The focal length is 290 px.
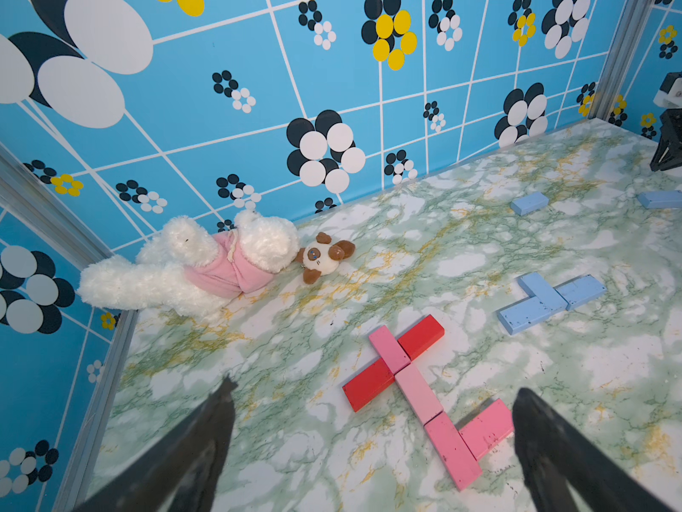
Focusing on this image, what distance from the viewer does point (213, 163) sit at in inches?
21.72

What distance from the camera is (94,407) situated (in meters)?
0.465

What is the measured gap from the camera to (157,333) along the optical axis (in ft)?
1.666

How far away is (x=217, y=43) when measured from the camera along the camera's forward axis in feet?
1.445

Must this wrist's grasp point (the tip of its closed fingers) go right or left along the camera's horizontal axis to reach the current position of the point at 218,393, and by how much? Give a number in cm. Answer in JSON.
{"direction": "left", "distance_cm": 4.8}

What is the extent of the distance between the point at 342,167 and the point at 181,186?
31.6 centimetres

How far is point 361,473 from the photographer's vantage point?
32.4cm

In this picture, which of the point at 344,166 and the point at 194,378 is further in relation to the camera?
the point at 344,166

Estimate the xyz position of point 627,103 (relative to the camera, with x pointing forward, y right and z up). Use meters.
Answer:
(0.653, 0.740, 0.368)

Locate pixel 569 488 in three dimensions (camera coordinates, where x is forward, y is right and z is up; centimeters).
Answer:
(7.4, 6.1, -5.8)

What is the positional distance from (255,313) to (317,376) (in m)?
0.158

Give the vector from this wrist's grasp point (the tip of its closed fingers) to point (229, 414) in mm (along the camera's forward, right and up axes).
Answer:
(5, -46, -4)

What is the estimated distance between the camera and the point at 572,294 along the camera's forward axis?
373mm

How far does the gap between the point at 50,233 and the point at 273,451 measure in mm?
489

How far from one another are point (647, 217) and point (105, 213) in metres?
0.956

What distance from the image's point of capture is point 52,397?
46.2 cm

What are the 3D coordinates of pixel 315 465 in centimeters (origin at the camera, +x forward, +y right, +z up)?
(33.9, -2.6, -22.0)

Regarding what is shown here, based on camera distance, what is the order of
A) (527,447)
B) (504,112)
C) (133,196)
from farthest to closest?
(504,112) → (133,196) → (527,447)

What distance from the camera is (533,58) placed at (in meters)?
0.586

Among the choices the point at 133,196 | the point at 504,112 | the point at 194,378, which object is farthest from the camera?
the point at 504,112

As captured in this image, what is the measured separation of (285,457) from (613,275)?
0.505m

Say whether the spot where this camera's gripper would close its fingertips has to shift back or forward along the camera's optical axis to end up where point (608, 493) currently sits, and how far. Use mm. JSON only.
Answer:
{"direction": "back", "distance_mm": 41}

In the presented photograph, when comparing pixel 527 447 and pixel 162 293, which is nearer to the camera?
pixel 527 447

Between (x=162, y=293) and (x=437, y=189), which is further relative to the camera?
(x=437, y=189)

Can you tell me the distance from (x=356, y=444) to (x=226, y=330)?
0.865ft

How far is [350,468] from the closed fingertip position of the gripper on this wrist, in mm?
289

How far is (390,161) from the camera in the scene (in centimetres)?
65.2
